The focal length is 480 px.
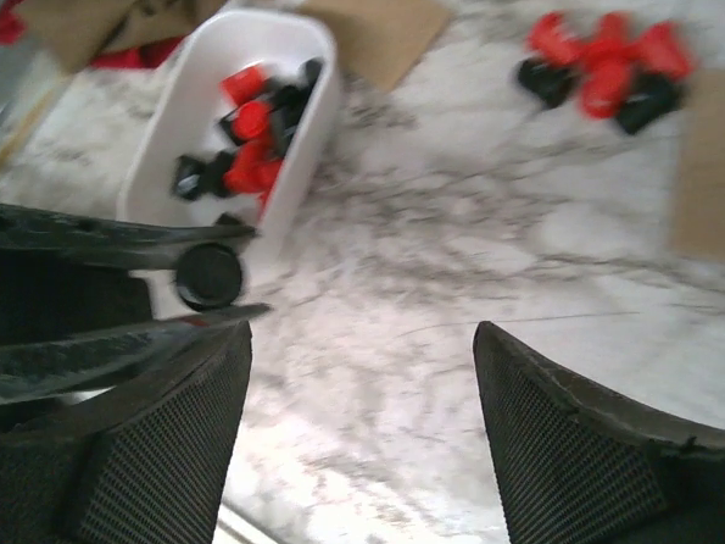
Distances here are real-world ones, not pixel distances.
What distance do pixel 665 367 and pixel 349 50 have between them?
1.298 feet

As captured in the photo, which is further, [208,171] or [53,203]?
[53,203]

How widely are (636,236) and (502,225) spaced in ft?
0.333

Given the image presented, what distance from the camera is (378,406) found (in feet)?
1.322

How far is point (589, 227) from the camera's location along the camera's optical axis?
1.239ft

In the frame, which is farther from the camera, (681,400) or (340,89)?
(340,89)

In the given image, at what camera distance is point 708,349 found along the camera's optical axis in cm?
33.5

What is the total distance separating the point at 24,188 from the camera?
59.1 centimetres

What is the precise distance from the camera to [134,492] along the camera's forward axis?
7.6 centimetres

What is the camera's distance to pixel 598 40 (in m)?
0.374

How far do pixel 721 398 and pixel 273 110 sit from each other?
428 millimetres

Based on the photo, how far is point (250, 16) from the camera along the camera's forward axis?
1.484ft

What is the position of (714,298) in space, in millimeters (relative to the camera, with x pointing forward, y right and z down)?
(341, 256, 19)

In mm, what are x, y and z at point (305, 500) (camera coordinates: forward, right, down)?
(407, -49, 196)

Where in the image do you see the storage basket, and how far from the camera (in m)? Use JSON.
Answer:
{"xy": [311, 131], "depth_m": 0.418}

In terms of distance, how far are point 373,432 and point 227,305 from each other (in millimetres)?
213

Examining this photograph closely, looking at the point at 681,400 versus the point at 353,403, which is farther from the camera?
the point at 353,403

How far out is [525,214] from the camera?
1.299ft
